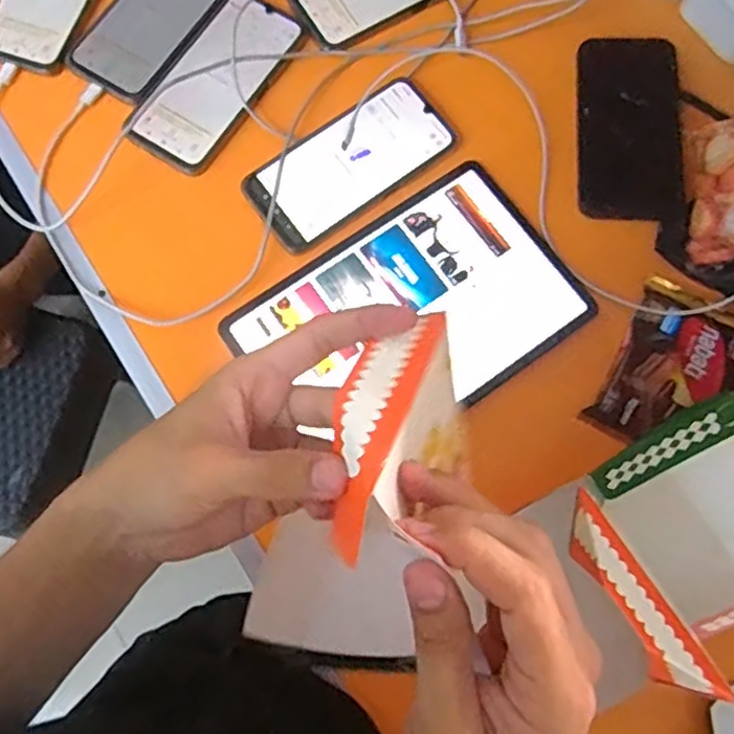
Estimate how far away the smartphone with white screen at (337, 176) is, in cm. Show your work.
Endpoints: (261, 215), (427, 101)
Physical size ≈ 16.5 cm
Size in the image = √((427 - 261)² + (215 - 101)²) = 201 px
Focal length ≈ 700 px
Distance from the camera = focal length × physical size / size in the image = 700 × 16.5 / 201 = 57.5 cm
